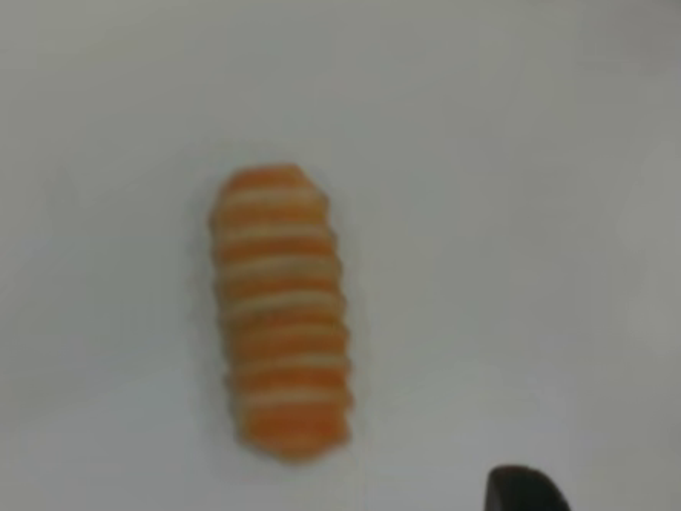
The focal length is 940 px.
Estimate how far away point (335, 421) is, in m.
0.44
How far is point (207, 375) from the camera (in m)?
0.49
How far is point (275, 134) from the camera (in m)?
0.53
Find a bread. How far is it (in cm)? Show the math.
Position in the image: (279, 312)
Edges: (262, 167), (302, 460)
Apparent size = √((302 - 262)² + (460 - 167)²) = 296 px
Actual size ≈ 15.3 cm
Distance = focal length × actual size / apparent size = 940 × 15.3 / 296 = 48.6 cm
